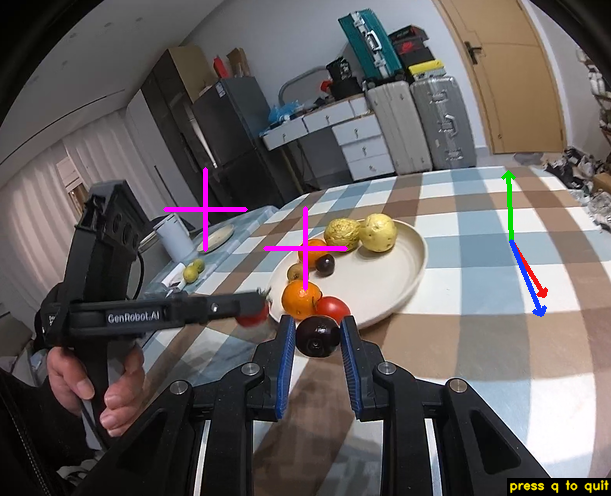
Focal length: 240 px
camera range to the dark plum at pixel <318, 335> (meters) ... 0.118
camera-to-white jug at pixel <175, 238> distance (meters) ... 1.068
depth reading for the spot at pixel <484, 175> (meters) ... 0.365
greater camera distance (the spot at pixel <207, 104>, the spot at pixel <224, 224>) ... spot at pixel <207, 104>
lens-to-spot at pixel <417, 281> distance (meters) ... 0.196
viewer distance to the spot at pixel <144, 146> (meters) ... 2.656
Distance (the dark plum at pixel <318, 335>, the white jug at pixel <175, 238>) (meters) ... 1.162
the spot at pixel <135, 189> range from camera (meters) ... 2.772
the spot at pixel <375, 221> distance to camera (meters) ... 0.276
